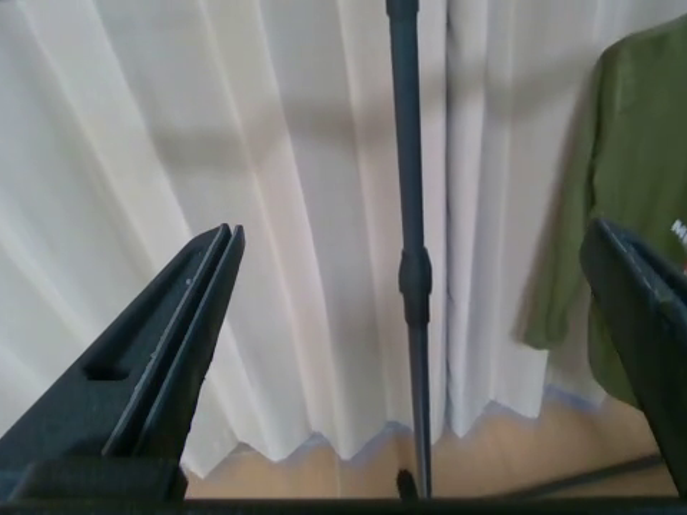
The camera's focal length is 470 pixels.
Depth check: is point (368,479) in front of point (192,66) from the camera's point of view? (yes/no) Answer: no
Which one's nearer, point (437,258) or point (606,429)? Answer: point (437,258)
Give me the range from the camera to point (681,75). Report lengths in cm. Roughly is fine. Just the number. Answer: 48
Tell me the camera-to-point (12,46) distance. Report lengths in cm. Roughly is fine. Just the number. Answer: 56
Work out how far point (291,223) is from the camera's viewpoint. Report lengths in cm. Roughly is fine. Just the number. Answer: 72
